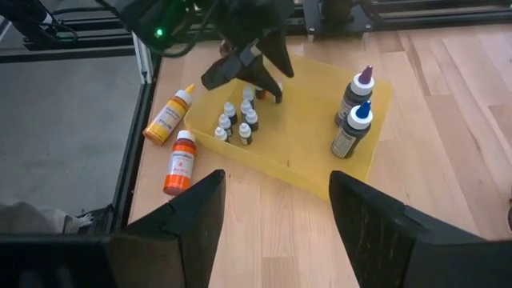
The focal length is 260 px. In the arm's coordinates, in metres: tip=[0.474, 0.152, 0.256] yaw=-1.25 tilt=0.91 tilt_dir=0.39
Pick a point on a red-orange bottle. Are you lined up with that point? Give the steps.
Red-orange bottle: pixel (183, 162)
Going straight down, the gripper lands at: (281, 262)
Offset right in the picture ≈ -0.133 m
Offset up in the picture ≈ 0.126 m
Picture right, in the arm's axes = (cos(yaw), sin(yaw)) = (cos(-1.25), sin(-1.25)) = (0.315, -0.949)
Picture up, in the arm's axes = (-sin(yaw), cos(yaw)) = (0.949, 0.315)
Move = offset right × picture right + offset up × picture up = -0.133 × (0.315, -0.949) + 0.126 × (0.949, 0.315) = (0.078, 0.166) m
Goal = tip + move = (0.474, 0.152) + (0.078, 0.166) = (0.552, 0.318) m
Length of the move = √(0.078² + 0.166²) = 0.183 m
Lined up (within 0.02 m)? 0.183 ≥ 0.02, so no
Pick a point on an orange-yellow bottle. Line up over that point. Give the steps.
Orange-yellow bottle: pixel (169, 114)
Going straight down, the gripper lands at: (281, 262)
Offset right in the picture ≈ -0.169 m
Offset up in the picture ≈ 0.212 m
Picture right, in the arm's axes = (cos(yaw), sin(yaw)) = (cos(-1.25), sin(-1.25)) = (0.315, -0.949)
Picture up, in the arm's axes = (-sin(yaw), cos(yaw)) = (0.949, 0.315)
Move = offset right × picture right + offset up × picture up = -0.169 × (0.315, -0.949) + 0.212 × (0.949, 0.315) = (0.148, 0.227) m
Goal = tip + move = (0.474, 0.152) + (0.148, 0.227) = (0.622, 0.379) m
Length of the move = √(0.148² + 0.227²) = 0.271 m
Lined up before moving (within 0.02 m)? 0.271 ≥ 0.02, so no
